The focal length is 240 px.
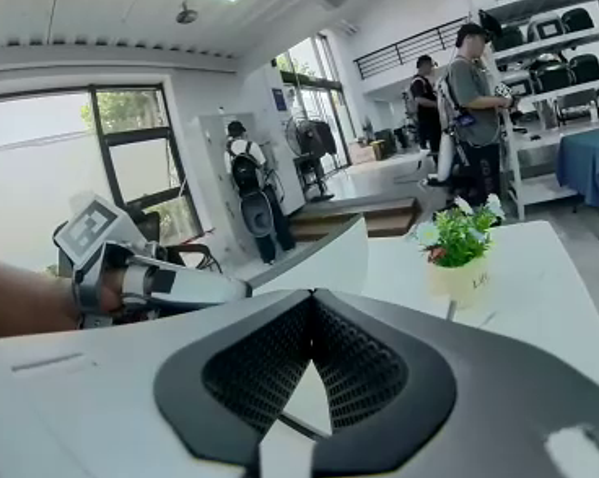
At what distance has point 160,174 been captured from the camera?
2970 millimetres

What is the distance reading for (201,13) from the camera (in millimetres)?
1843

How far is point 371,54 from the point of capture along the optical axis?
457.9cm

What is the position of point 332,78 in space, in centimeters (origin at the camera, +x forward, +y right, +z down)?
(456.5, 71.1, -347.2)

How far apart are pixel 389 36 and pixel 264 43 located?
371.7 centimetres

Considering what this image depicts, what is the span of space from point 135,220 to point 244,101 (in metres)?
2.65

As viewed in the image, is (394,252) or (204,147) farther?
(204,147)

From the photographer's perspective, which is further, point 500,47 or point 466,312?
point 500,47

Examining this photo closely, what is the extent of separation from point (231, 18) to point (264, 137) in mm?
1699

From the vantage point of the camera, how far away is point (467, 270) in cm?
36.3

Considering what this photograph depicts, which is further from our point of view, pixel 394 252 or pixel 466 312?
pixel 394 252

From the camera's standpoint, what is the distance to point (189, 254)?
7.181 feet

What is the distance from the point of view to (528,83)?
1270 millimetres

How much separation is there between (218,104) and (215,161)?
1136mm

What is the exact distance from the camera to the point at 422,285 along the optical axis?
0.49 metres

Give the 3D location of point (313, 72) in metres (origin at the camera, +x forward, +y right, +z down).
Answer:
(4.379, 0.257, -3.488)

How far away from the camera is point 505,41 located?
45.96 inches

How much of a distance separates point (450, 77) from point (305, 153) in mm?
3021

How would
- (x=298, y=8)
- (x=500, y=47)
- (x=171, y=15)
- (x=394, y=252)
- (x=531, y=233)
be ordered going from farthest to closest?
(x=298, y=8)
(x=171, y=15)
(x=500, y=47)
(x=394, y=252)
(x=531, y=233)

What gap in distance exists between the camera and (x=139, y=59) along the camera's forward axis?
2102 mm

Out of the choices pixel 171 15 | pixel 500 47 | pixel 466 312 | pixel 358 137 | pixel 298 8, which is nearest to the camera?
pixel 466 312

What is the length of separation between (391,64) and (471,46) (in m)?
4.44

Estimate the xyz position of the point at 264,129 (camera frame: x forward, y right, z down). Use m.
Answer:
(3.707, -0.597, -1.761)
